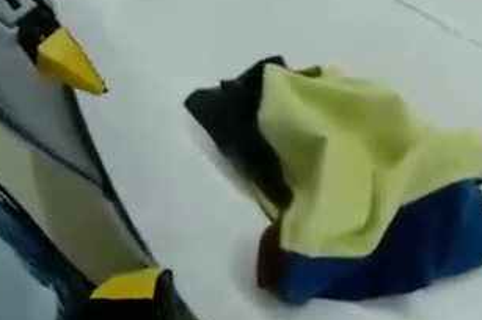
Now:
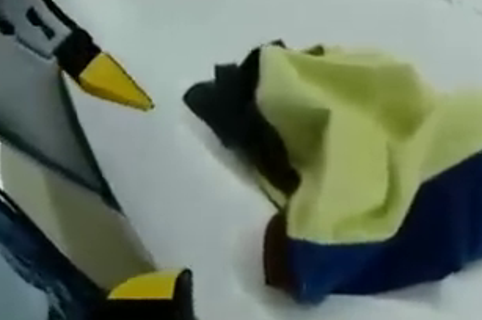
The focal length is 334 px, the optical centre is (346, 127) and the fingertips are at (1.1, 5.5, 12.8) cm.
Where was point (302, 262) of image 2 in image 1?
[291, 270]
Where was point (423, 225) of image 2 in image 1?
[397, 245]
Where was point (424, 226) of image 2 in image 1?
[399, 246]
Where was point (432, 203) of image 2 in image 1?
[407, 226]
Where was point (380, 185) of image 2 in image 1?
[364, 208]
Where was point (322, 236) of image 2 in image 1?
[311, 249]
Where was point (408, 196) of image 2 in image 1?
[387, 219]
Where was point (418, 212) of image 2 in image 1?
[394, 233]
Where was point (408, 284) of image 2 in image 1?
[381, 295]
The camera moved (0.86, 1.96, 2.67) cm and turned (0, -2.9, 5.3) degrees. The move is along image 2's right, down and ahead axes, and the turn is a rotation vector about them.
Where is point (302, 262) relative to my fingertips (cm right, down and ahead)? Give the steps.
Same point in image 1: (291, 270)
Lens distortion: large, but it has little effect on this depth
With the camera's turn undone = (291, 270) rotated by (0, 2.9, -5.3) degrees = (322, 273)
Disparity in x = 322 - 302 = 20 px
Pixels from centre = 322 - 346 = -24 px
Depth = (focal length × move right - pixels from centre × move ahead) / disparity = (334 × 0.86 - (-24) × 2.67) / 20 = (287.24 - (-64.08)) / 20 = 351.32 / 20 = 17.6 cm
Right of the camera ≈ -2.5 cm
Down from the camera ≈ 7.6 cm
From the fingertips = (right, down, depth) - fingertips = (-2.5, 7.6, 17.6) - (1.1, 5.5, 12.8) = (-3.6, 2.1, 4.8) cm
If I closed now, would that point be between the fingertips? no
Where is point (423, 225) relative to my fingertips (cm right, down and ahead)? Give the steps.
Same point in image 1: (397, 245)
Lens distortion: too large to triangulate
Estimated depth ≈ 19.9 cm
Right of the camera ≈ 4.8 cm
Down from the camera ≈ 6.1 cm
From the fingertips = (right, down, depth) - fingertips = (4.8, 6.1, 19.9) - (1.1, 5.5, 12.8) = (3.7, 0.6, 7.1) cm
If I closed now, would that point be between the fingertips? no
